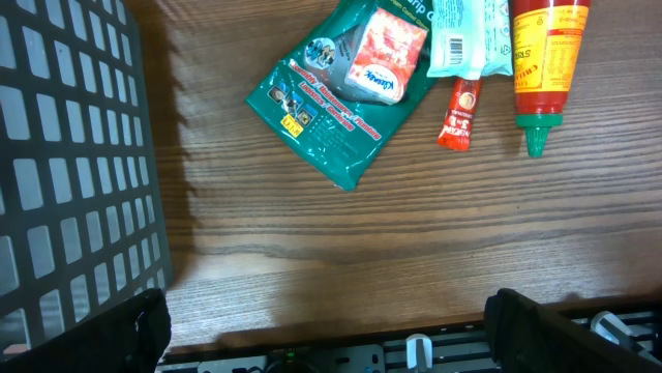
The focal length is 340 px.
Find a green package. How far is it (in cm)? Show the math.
Location: (341, 92)
Endpoints: (309, 35), (411, 113)
Apparent size = sqrt((411 - 309)^2 + (113 - 35)^2) = 128 px
Actual size: about 12.6 cm
Distance from the camera = focal length * actual size / apparent size = 340 * 12.6 / 128 = 33.5 cm
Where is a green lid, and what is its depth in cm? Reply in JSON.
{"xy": [536, 123], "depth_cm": 32.3}
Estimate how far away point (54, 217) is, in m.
0.19
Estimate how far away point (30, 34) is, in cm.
18.1
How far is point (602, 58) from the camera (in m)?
0.35
